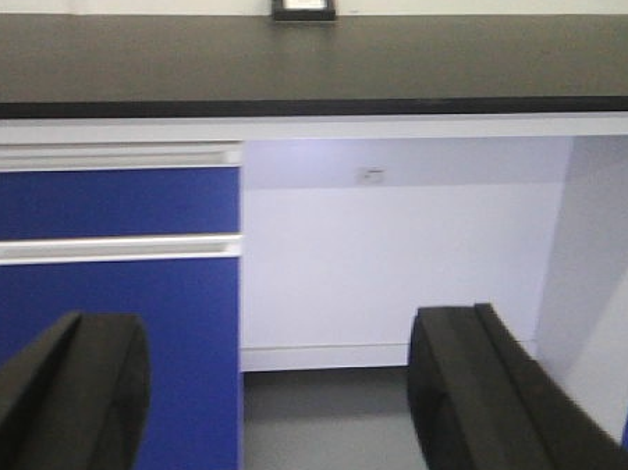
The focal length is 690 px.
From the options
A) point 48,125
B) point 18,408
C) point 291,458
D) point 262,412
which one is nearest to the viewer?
point 18,408

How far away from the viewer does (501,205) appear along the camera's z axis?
147.0cm

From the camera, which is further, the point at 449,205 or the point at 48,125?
the point at 449,205

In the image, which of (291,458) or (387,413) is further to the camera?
(387,413)

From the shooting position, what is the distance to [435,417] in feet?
0.344

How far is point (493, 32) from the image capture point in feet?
4.658

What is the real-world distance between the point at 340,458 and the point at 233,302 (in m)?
0.486

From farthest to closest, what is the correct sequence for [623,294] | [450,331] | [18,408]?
[623,294] → [450,331] → [18,408]

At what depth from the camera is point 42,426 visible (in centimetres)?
9.1

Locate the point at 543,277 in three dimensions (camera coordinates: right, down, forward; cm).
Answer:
(50.5, 9.2, 156.1)

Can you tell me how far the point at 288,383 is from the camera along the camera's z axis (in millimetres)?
1583

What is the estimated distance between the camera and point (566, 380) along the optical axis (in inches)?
59.04

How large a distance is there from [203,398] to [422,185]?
0.617m

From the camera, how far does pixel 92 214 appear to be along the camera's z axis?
986 mm

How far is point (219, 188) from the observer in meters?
0.994

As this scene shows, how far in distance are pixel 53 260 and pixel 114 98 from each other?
10.48 inches

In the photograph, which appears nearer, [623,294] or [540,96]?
[540,96]

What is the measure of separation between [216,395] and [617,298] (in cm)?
73.4

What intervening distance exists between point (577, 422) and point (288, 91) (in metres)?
0.901

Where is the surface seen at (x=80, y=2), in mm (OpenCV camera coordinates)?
(-528, -526, 1497)

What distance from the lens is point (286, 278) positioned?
4.872 feet

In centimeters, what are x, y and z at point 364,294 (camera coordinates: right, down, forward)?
(10.9, 12.9, 152.7)

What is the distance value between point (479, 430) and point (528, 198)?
4.751 ft
